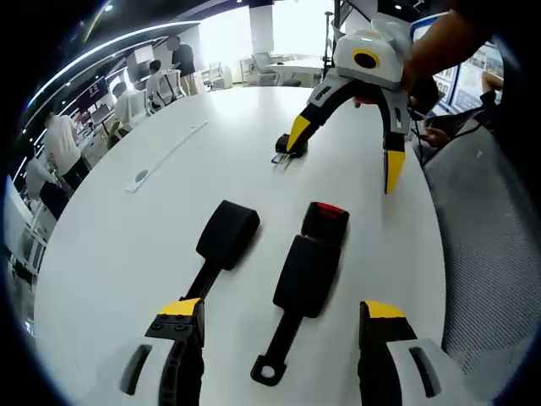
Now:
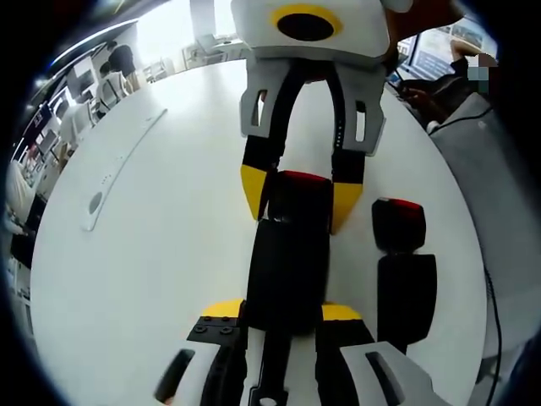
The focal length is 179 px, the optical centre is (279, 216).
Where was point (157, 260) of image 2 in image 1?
[177, 208]
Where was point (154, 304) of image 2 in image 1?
[164, 231]
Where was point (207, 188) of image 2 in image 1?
[222, 176]
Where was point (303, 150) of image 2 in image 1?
[292, 163]
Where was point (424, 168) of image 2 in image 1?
[403, 192]
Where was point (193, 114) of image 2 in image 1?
[232, 127]
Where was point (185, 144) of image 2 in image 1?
[219, 147]
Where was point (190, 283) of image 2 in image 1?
[190, 223]
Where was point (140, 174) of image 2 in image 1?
[185, 159]
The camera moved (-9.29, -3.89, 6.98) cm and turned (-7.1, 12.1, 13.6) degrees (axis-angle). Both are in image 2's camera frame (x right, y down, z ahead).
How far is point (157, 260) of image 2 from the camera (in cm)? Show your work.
Same point in image 1: (177, 208)
Lens distortion: too large to triangulate
Estimated depth ≈ 13.9 cm
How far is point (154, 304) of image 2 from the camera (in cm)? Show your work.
Same point in image 1: (164, 231)
Lens distortion: too large to triangulate
Estimated depth ≈ 11.9 cm
